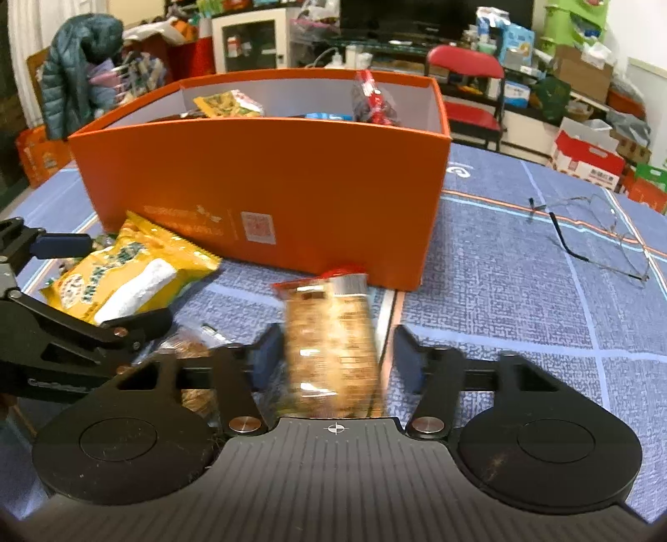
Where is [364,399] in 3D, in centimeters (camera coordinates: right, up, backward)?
(0.9, -5.2, -11.0)

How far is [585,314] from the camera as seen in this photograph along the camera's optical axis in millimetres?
175

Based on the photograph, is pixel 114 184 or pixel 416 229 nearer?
pixel 416 229

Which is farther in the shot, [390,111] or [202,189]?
[390,111]

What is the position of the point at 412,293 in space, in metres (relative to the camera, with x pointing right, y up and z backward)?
(0.045, -0.020, -0.193)

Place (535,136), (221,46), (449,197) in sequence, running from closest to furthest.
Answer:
1. (449,197)
2. (535,136)
3. (221,46)

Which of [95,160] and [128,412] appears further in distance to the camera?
[95,160]

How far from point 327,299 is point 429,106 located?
0.214 m

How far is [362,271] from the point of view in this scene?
0.615ft

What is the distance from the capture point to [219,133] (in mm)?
142

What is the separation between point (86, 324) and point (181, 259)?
8.7 centimetres

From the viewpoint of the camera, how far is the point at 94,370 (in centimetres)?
9.0

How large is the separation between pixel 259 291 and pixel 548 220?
0.902ft

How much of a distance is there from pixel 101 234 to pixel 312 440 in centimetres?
29.8

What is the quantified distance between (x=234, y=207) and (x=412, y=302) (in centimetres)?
12.1

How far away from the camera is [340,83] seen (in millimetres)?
260

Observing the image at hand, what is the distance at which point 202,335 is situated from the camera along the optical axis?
0.481 feet

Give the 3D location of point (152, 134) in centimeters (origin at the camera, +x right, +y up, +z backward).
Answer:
(-11.2, 7.6, -14.9)

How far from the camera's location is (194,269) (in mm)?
185

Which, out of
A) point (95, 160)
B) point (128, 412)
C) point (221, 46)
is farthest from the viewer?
point (221, 46)

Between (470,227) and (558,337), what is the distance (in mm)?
117

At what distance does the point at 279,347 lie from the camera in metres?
0.117

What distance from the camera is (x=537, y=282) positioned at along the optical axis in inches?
7.84
